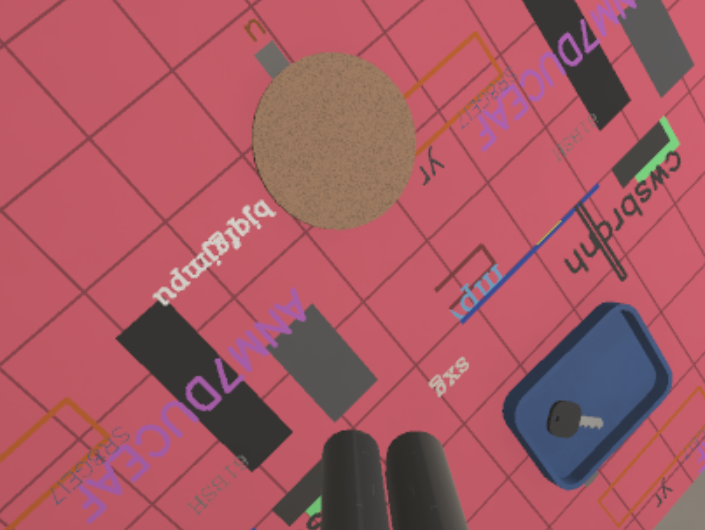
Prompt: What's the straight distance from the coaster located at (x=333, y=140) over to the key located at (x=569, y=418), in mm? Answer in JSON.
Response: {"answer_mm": 260}

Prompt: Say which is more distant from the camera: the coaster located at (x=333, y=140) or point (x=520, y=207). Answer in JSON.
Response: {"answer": "point (x=520, y=207)"}

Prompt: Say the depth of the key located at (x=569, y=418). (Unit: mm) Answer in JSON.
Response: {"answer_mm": 432}

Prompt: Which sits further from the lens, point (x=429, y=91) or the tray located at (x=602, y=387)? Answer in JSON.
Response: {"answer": "tray located at (x=602, y=387)"}

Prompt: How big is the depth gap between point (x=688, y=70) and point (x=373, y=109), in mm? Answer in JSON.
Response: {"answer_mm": 92}

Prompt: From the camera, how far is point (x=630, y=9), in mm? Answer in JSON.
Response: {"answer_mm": 431}

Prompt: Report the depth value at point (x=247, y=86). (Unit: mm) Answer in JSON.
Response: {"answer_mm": 338}

